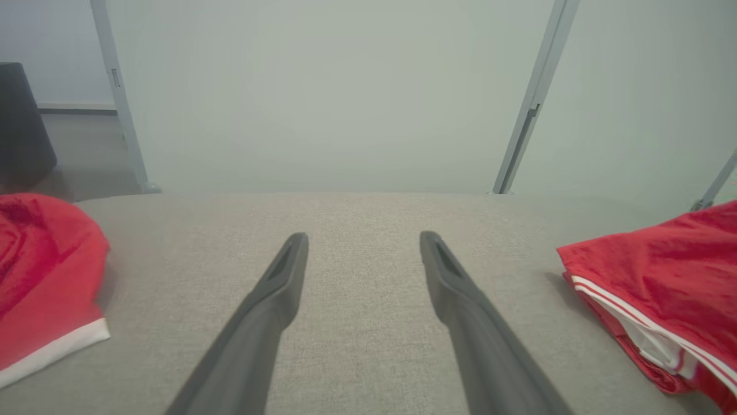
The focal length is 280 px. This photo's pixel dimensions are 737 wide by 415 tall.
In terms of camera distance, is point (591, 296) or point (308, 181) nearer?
point (591, 296)

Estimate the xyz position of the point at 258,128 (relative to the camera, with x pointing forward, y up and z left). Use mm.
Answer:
(682, 226, 266)

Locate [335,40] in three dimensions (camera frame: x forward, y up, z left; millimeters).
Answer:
(614, 397, 72)

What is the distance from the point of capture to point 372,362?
0.673 feet

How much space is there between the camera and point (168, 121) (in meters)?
0.64

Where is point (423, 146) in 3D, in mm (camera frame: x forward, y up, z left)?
(777, 205, -152)

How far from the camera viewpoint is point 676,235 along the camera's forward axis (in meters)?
0.24

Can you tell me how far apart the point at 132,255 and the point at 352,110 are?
1.827ft

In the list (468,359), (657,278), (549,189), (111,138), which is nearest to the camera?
(468,359)

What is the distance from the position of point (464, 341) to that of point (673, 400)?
0.28 m

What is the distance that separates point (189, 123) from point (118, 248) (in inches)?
18.53

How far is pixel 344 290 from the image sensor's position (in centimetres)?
26.1

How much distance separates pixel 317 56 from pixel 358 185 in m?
0.33

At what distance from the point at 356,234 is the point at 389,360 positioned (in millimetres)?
164

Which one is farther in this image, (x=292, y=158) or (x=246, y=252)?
(x=292, y=158)

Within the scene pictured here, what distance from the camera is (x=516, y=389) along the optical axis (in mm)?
53

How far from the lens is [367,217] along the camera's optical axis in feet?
1.27

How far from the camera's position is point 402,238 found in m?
0.34

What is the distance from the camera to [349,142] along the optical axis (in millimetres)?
736

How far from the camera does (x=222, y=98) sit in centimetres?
63.5

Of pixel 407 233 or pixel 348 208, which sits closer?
pixel 407 233

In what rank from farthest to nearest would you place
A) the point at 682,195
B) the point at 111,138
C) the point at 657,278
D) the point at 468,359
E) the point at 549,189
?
the point at 111,138, the point at 682,195, the point at 549,189, the point at 657,278, the point at 468,359

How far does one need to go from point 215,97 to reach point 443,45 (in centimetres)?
53.9
